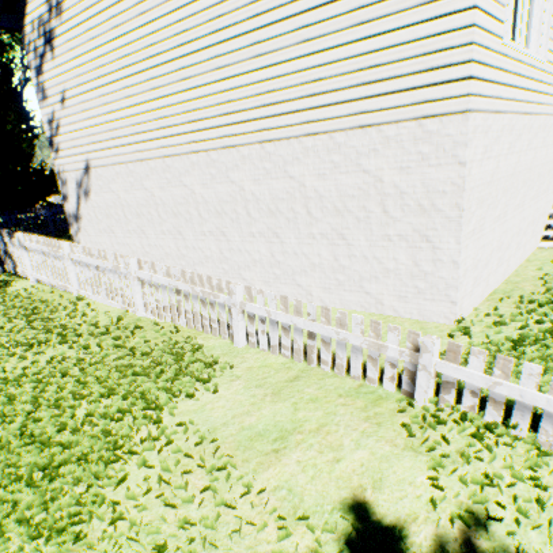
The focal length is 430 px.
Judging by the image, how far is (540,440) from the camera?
11.3 ft

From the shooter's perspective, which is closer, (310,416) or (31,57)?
(310,416)

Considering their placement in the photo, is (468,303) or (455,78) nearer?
(455,78)

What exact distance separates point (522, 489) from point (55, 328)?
6934 millimetres

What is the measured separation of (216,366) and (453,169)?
378 centimetres

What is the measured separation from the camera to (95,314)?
7.74m

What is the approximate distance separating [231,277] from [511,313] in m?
4.79

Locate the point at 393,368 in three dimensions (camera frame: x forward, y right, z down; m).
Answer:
(4.31, 1.16, 0.95)

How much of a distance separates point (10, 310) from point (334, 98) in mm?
7241

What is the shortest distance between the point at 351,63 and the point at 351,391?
428 centimetres

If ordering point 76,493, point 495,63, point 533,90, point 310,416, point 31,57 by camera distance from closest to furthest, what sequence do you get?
point 76,493 → point 310,416 → point 495,63 → point 533,90 → point 31,57

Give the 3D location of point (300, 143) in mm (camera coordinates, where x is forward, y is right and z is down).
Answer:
(6859, 351, -1938)

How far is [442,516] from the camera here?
9.59 ft

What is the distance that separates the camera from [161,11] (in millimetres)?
7978

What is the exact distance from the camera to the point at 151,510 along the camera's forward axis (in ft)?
10.2

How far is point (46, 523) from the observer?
9.66 ft

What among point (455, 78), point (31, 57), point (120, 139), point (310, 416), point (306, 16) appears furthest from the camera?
point (31, 57)

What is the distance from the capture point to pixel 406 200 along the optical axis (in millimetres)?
6040

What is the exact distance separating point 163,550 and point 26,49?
12.1 metres

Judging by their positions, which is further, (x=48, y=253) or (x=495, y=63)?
(x=48, y=253)

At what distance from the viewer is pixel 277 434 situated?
382cm

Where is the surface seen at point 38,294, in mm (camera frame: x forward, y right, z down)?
(9970, -5550, 456)

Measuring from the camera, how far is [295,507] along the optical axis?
10.2 ft
